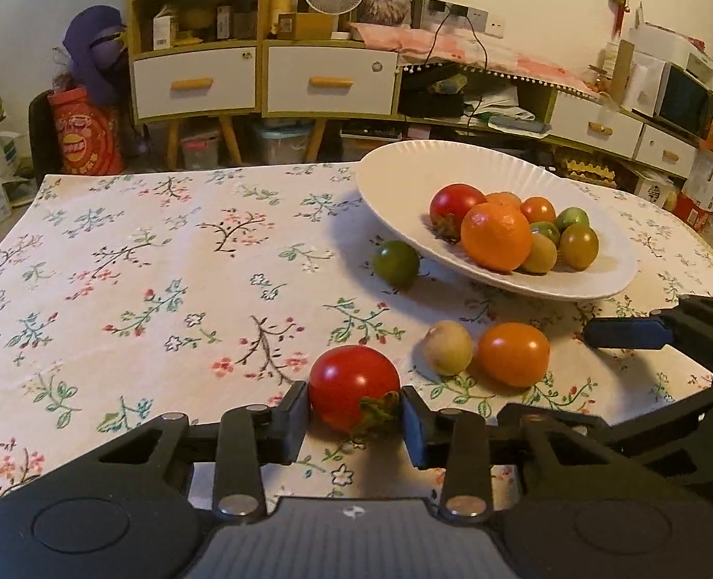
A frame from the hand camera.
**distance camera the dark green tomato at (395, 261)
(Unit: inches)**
About 8.6 inches

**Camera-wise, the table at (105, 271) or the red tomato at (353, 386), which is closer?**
The red tomato

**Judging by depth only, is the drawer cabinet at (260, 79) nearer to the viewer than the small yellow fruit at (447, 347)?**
No

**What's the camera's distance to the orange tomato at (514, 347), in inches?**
About 6.5 inches

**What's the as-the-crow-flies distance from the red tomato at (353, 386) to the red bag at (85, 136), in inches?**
About 49.5 inches

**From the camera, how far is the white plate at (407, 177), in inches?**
About 11.2 inches

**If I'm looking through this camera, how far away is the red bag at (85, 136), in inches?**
About 36.1 inches

